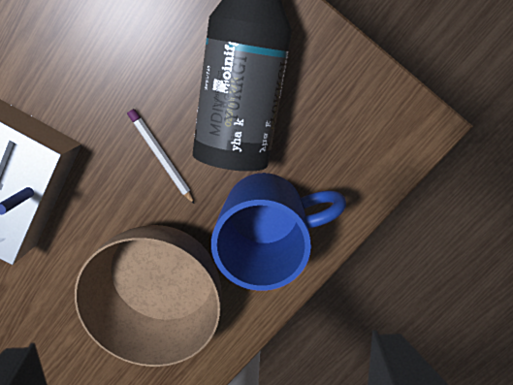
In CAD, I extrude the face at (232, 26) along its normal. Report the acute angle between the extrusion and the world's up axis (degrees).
20°

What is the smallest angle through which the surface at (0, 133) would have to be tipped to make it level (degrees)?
0°

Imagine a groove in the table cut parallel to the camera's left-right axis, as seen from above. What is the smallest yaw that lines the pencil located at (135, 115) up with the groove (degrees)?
58°

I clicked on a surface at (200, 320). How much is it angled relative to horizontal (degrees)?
71°

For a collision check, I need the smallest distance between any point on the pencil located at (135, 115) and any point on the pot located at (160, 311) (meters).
0.027 m

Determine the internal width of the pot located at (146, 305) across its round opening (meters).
0.123 m

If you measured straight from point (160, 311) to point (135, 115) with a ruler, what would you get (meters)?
0.196 m

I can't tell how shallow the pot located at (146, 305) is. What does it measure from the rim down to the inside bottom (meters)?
0.054 m

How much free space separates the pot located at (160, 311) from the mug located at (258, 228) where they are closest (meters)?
0.018 m

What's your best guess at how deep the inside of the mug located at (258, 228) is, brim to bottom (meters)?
0.076 m

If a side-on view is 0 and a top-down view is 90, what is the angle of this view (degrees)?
72°

